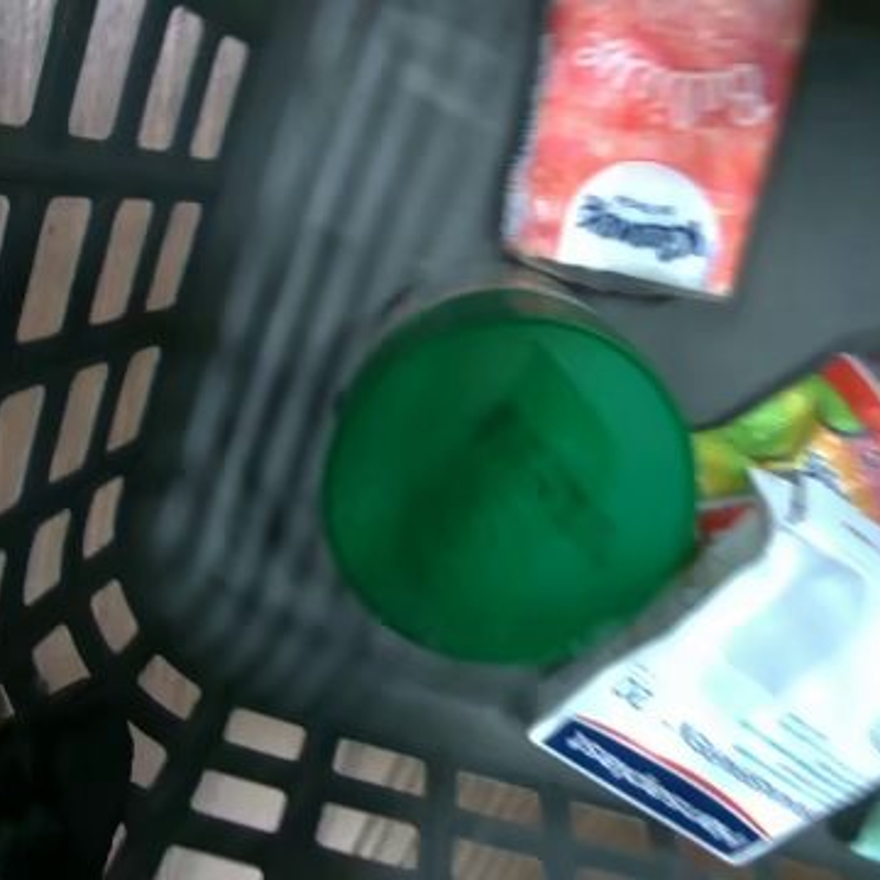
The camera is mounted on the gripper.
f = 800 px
Query: Would moving the red packet left or right bring it to the horizontal centre of the image?
Result: left
Query: Seen in the photo, is the red packet positioned left or right of the basket at (111, 199)?
Result: right
Query: In the direction the gripper is pointing, would moving 30cm take the fingertips beyond the red packet?
Result: yes
